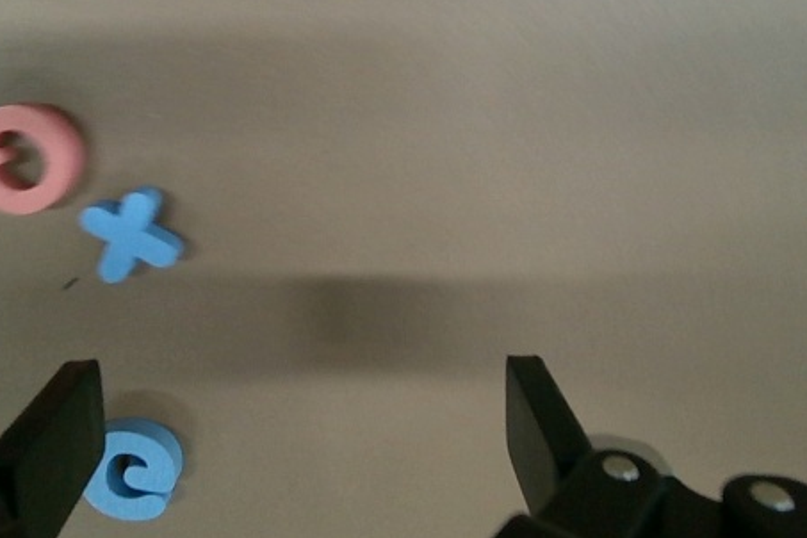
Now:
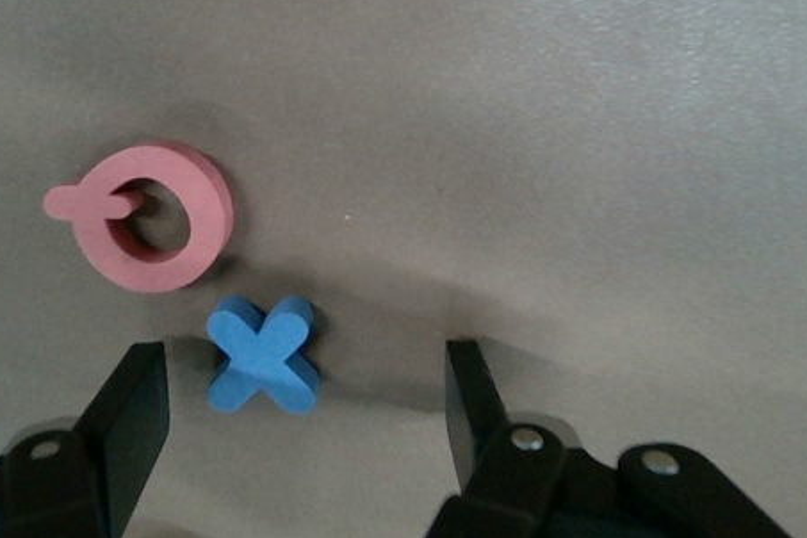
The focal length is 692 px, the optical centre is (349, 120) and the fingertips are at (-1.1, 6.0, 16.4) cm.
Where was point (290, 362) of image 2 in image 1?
[149, 231]
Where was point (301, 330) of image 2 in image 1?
[152, 206]
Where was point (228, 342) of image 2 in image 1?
[101, 230]
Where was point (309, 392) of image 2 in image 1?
[170, 248]
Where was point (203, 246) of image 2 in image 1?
[65, 168]
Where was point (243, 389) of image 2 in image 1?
[123, 261]
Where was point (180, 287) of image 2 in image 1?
[53, 201]
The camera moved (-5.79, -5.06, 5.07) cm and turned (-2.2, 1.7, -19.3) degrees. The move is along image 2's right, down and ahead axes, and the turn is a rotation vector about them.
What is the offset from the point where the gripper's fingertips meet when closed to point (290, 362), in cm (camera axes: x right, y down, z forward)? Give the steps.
Same point in image 1: (149, 231)
Lens distortion: small
Without the rotation = (149, 231) rotated by (2.2, -1.7, 19.3) degrees = (106, 129)
Parallax in y = 129 - 362 = -233 px
Pixels from centre = 129 - 120 = 9 px
Depth = (focal length * move down - pixels from centre * move ahead) / parallax = (692 * (-5.06) - 9 * 5.07) / (-233) = (-3501.52 - 45.63) / (-233) = -3547.15 / (-233) = 15.2 cm
Right of the camera = (x - centre x) * depth / focal length = (290 - 349) * 15.2 / 692 = -1.3 cm
Down from the camera = (y - centre y) * depth / focal length = (362 - 120) * 15.2 / 692 = 5.3 cm
From the fingertips = (right, down, depth) - fingertips = (-1.3, 5.3, 15.2) - (-1.1, 6.0, 16.4) = (-0.2, -0.7, -1.2) cm
Between the fingers? yes
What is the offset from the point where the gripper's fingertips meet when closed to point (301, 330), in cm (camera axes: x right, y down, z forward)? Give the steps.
Same point in image 1: (152, 206)
Lens distortion: small
Without the rotation = (152, 206) rotated by (2.2, -1.7, 19.3) degrees = (117, 107)
Parallax in y = 107 - 330 = -223 px
Pixels from centre = 107 - 120 = -13 px
Depth = (focal length * move down - pixels from centre * move ahead) / parallax = (692 * (-5.06) - (-13) * 5.07) / (-223) = (-3501.52 - (-65.91)) / (-223) = -3435.61 / (-223) = 15.4 cm
Right of the camera = (x - centre x) * depth / focal length = (301 - 349) * 15.4 / 692 = -1.1 cm
Down from the camera = (y - centre y) * depth / focal length = (330 - 120) * 15.4 / 692 = 4.7 cm
From the fingertips = (right, down, depth) - fingertips = (-1.1, 4.7, 15.4) - (-1.1, 6.0, 16.4) = (0.0, -1.3, -1.0) cm
Between the fingers? maybe
